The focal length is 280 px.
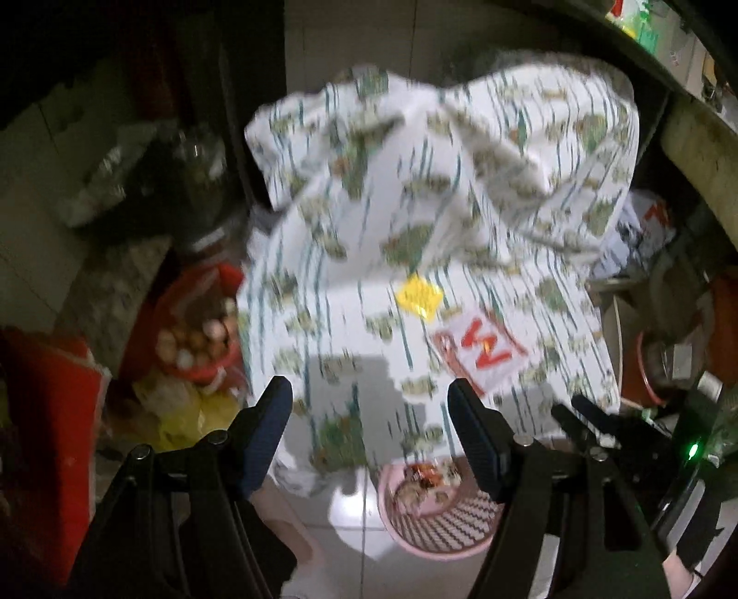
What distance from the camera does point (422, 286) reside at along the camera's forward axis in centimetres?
40.9

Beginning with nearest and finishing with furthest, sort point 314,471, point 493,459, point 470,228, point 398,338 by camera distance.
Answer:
1. point 493,459
2. point 314,471
3. point 470,228
4. point 398,338

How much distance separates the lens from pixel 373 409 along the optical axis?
0.317 metres

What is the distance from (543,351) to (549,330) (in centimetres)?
4.4

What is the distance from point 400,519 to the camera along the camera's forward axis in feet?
1.430

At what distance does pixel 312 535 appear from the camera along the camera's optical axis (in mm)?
469

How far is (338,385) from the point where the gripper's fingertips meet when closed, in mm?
211

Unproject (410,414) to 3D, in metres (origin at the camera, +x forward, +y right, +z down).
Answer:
(0.315, 0.051, 0.127)

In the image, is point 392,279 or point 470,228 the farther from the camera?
point 392,279

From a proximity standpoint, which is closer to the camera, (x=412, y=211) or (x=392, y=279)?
(x=412, y=211)

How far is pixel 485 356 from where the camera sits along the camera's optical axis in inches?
14.05

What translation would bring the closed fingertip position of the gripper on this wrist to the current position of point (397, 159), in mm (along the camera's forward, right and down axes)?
(105, 28, -171)

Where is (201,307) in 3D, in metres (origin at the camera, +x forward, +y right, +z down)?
(0.480, -0.320, 0.000)

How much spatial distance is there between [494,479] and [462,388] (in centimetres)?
4.4

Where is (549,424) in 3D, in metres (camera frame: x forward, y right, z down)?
(0.306, 0.249, 0.160)

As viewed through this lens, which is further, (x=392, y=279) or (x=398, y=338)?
(x=392, y=279)

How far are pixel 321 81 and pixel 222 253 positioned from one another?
1.558ft

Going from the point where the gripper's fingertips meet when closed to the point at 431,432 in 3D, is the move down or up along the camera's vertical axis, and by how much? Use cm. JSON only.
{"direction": "down", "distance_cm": 11.3}

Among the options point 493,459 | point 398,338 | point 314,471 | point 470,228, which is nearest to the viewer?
point 493,459

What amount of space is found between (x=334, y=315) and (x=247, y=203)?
1.053 feet

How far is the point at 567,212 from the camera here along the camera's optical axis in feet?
1.292

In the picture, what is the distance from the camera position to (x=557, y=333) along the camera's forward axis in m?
0.384

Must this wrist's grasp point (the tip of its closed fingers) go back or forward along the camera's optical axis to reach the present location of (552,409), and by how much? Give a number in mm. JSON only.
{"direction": "forward", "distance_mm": 71}

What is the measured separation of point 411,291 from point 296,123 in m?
0.323

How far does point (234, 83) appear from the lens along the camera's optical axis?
30.6 centimetres

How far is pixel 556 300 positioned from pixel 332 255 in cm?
38.7

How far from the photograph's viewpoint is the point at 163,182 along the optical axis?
35.1 cm
